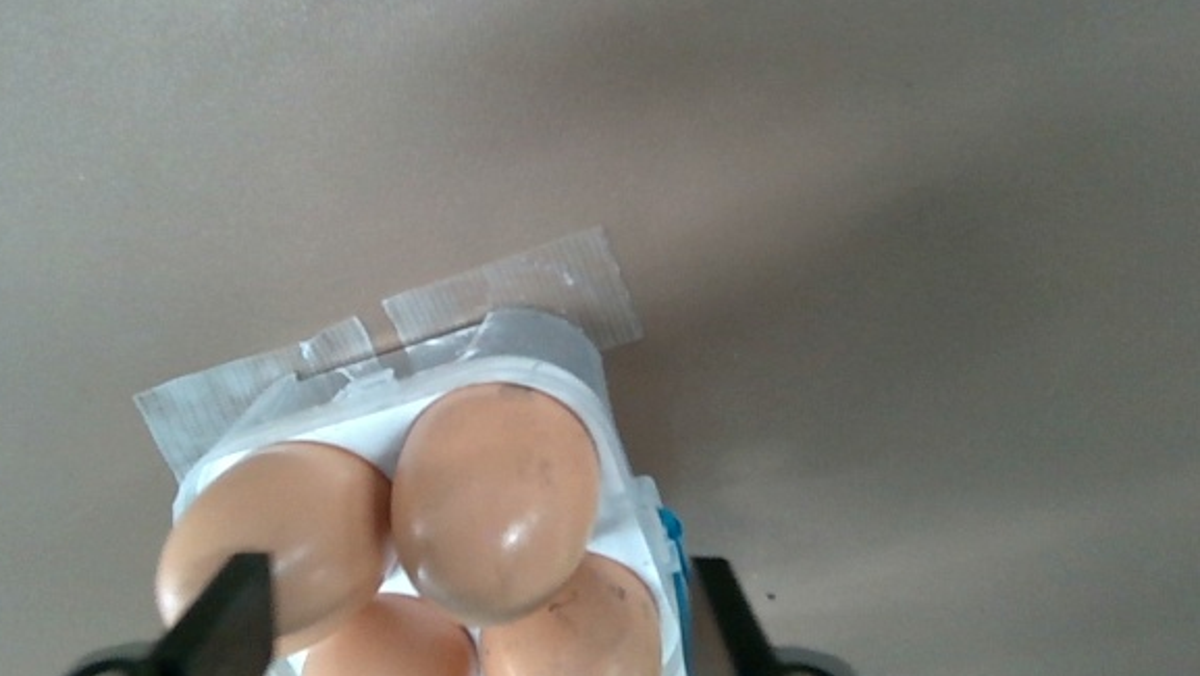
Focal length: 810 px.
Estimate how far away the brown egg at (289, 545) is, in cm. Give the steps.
Actual size ≈ 4.0 cm
Endpoints: (183, 516), (383, 571)
Size in the image = √((383 - 183)² + (571 - 516)²) = 207 px
Depth = focal length · actual size / size in the image = 810 · 4.0 / 207 = 15.7 cm
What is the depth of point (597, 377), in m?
0.186
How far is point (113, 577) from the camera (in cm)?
22.9
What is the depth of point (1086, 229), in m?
0.180
